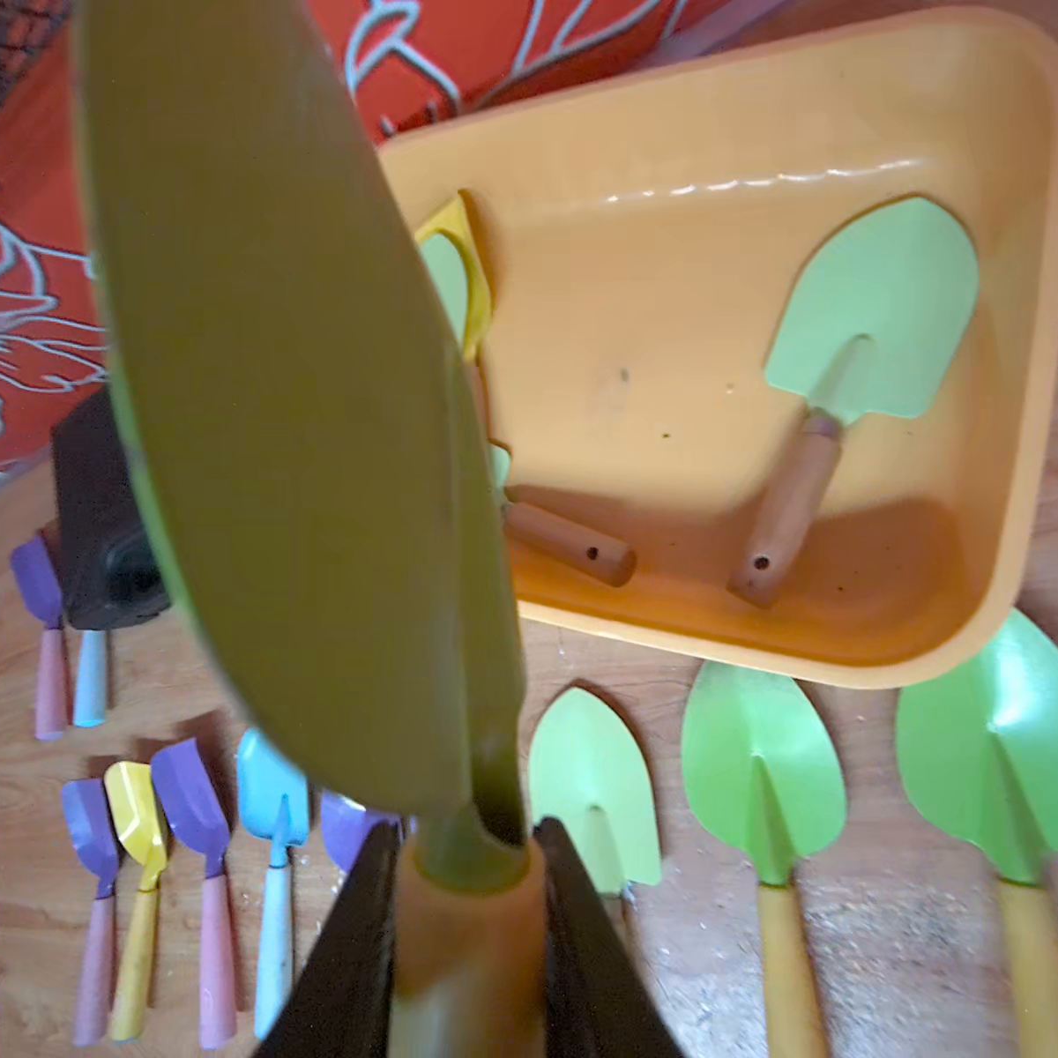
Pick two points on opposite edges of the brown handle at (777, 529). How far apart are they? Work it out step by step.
Physical size ≈ 9.2 cm
Endpoints: (747, 600), (828, 416)
Apparent size = √((828 - 747)² + (600 - 416)²) = 201 px
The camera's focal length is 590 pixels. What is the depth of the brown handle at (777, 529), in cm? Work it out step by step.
Distance = focal length × physical size / apparent size = 590 × 9.2 / 201 = 27.0 cm
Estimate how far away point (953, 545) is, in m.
0.257
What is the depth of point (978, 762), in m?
0.253
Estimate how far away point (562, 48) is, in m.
0.368
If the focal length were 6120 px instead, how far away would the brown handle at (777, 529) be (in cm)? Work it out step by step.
Distance = focal length × physical size / apparent size = 6120 × 9.2 / 201 = 280.1 cm
